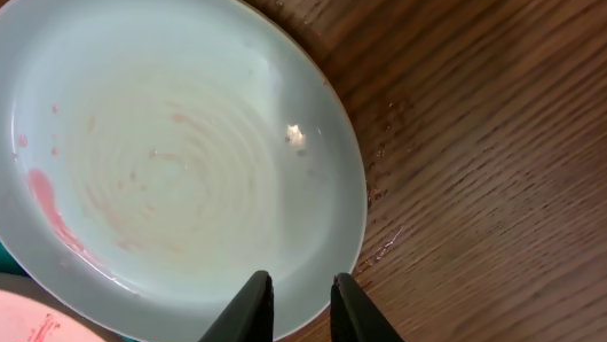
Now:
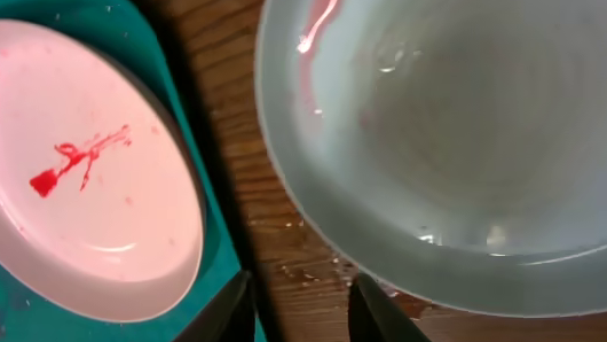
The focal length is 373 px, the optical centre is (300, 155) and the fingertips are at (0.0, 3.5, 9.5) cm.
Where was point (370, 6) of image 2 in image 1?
[66, 173]
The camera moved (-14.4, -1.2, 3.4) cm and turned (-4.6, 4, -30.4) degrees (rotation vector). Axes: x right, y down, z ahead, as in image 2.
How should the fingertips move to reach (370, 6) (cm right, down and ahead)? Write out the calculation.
Same point in image 1: (66, 173)
Lens distortion: small
Corrected for the turn = (66, 173) rotated by (4.6, -4, 30.4) degrees = (59, 9)
Shift in x = 59 - 370 = -311 px
Pixels from centre = 59 - 300 = -241 px
Depth = (focal length * move right - pixels from centre * move ahead) / shift = (373 * (-14.4) - (-241) * 3.4) / (-311) = (-5371.2 - (-819.4)) / (-311) = -4551.8 / (-311) = 14.6 cm
Right of the camera = (x - centre x) * depth / focal length = (370 - 300) * 14.6 / 373 = 2.7 cm
Down from the camera = (y - centre y) * depth / focal length = (6 - 155) * 14.6 / 373 = -5.8 cm
From the fingertips = (right, down, depth) - fingertips = (2.7, -5.8, 14.6) - (0.0, 3.5, 9.5) = (2.7, -9.3, 5.1) cm
Between the fingers? no
